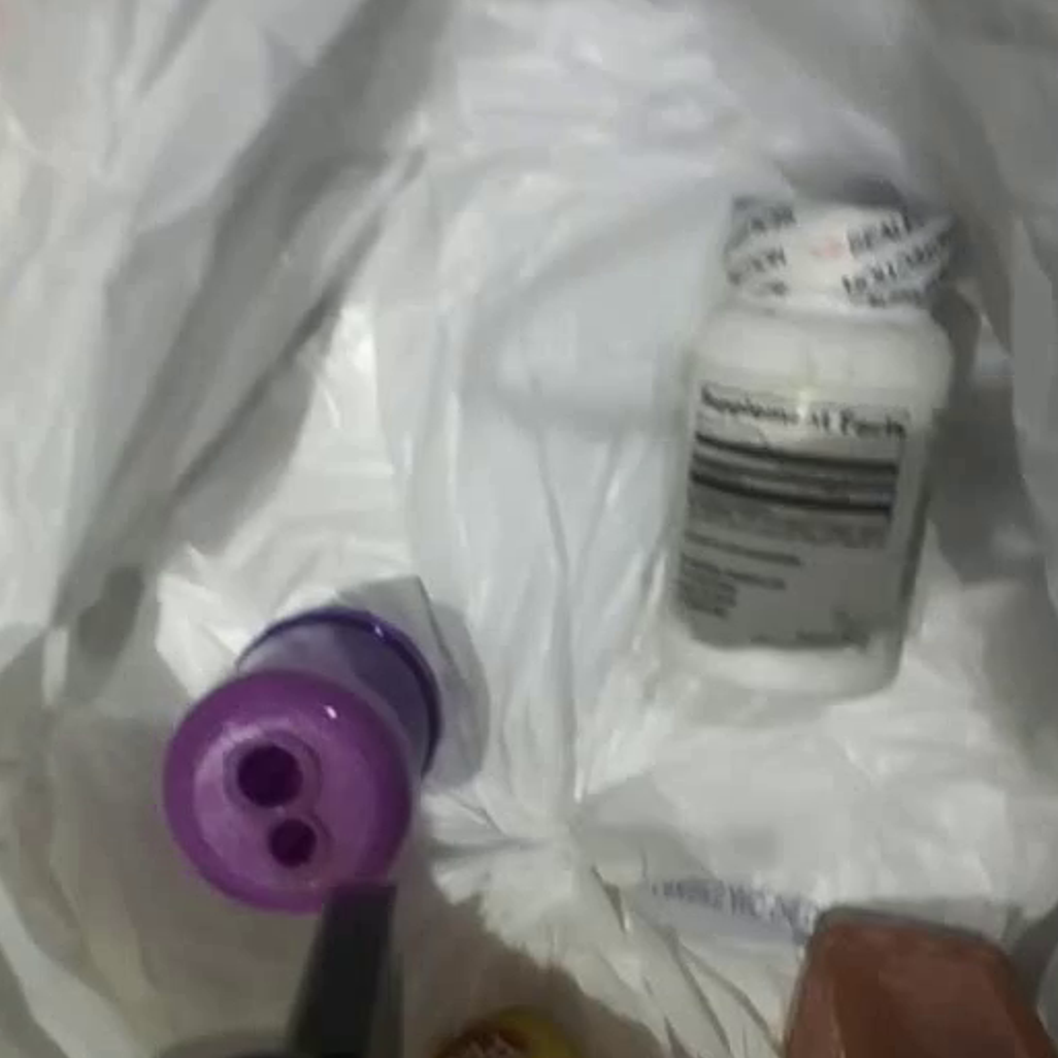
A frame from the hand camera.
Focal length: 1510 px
Is the 100 mm finger gap too small to fit the white plastic bottle? Return a boolean.
Answer: false
Could you check if the plastic bag located at column 349, row 192 is to the left or right of the white plastic bottle in this image?
Answer: left
Considering only the image's vertical axis, to reach the plastic bag located at column 349, row 192, which way does the white plastic bottle need to move?
Answer: up
